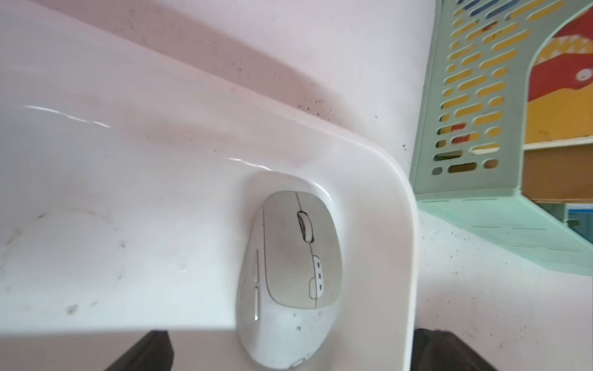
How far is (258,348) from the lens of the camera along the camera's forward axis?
155 millimetres

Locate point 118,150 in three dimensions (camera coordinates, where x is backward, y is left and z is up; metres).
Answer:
(-0.149, 0.095, 0.017)

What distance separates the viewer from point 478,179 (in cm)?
20.9

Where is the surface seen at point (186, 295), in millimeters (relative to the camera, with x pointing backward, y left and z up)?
(-160, 64, -60)

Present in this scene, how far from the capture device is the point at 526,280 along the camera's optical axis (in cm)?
36.4

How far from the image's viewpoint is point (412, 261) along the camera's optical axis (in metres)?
0.168

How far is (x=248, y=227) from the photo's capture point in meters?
0.183

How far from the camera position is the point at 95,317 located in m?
0.139

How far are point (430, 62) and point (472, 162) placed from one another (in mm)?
125

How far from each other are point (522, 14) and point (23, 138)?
0.339 meters

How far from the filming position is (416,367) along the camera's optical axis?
0.753 ft

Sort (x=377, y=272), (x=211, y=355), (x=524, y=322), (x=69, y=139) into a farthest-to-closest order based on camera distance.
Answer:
(x=524, y=322) > (x=377, y=272) > (x=211, y=355) > (x=69, y=139)

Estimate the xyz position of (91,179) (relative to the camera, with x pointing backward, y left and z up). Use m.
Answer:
(-0.143, 0.105, 0.003)

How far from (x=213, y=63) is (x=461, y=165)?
7.94 inches

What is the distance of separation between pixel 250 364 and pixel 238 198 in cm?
9.9

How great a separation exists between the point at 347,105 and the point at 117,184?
17.2cm

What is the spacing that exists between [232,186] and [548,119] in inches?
9.58

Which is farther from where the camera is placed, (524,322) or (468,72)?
(524,322)

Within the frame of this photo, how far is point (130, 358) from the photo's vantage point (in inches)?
3.14

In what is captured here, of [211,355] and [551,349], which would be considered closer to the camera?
[211,355]

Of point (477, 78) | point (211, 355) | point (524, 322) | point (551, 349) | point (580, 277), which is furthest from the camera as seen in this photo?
point (580, 277)

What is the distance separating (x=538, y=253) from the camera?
313mm

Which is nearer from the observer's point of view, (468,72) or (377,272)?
(377,272)
